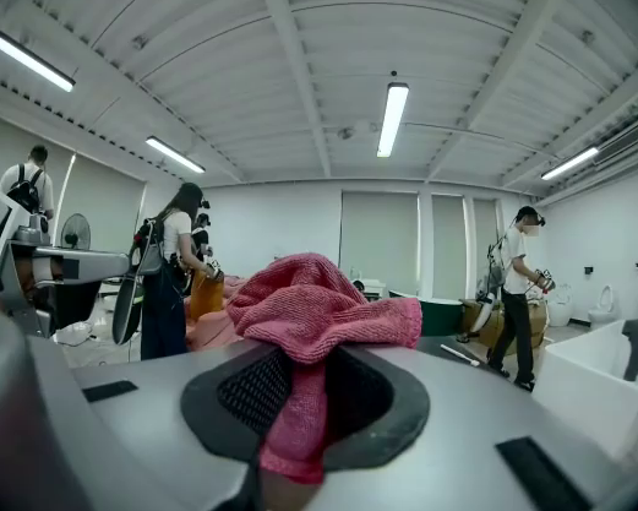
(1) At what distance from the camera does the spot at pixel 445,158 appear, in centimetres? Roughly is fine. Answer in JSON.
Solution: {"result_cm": 225}
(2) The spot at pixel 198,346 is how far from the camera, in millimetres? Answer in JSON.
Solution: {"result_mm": 1192}
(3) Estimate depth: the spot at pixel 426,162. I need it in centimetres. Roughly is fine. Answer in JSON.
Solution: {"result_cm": 274}
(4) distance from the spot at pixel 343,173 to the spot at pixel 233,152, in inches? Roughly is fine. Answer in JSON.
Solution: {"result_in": 79}
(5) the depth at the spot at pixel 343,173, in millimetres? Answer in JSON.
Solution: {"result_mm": 3205}
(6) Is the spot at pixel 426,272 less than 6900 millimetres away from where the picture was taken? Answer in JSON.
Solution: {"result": true}
